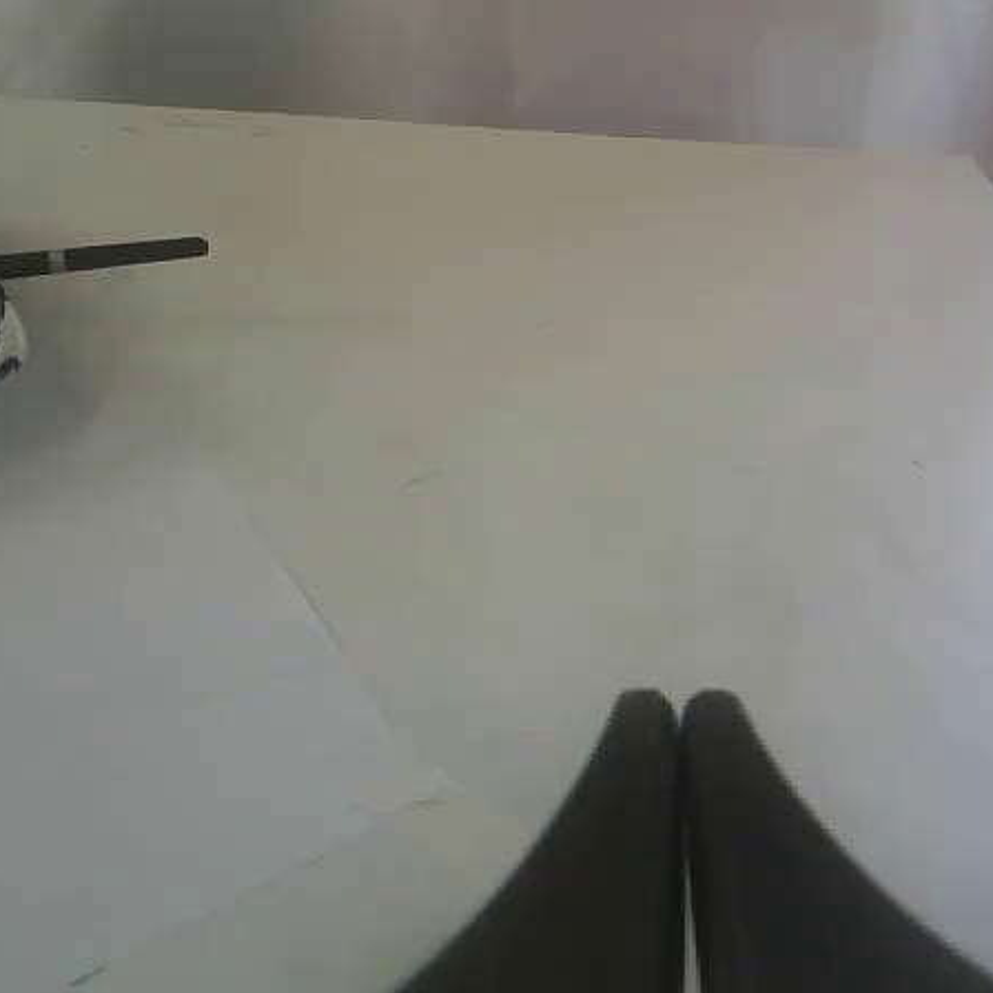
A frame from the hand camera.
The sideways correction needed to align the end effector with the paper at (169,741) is 13.1 centimeters to the left.
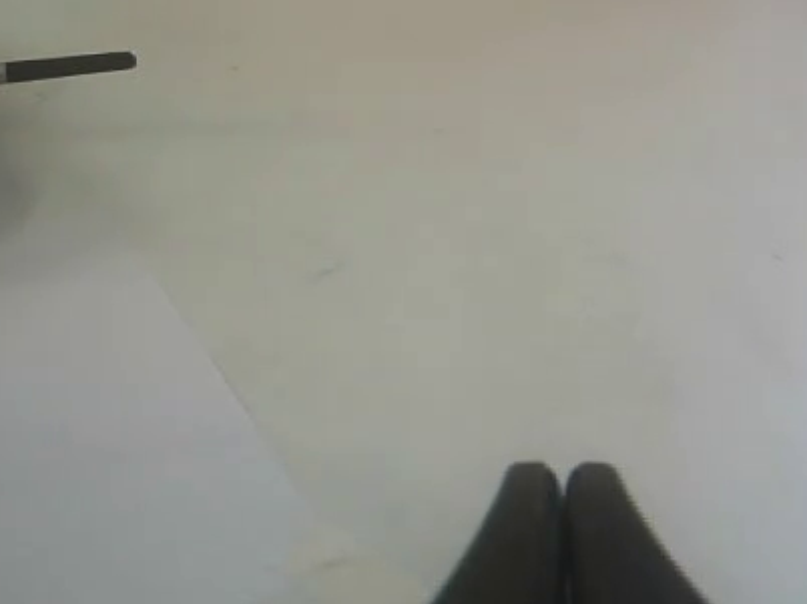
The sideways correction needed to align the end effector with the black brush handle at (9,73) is 23.5 centimeters to the left.
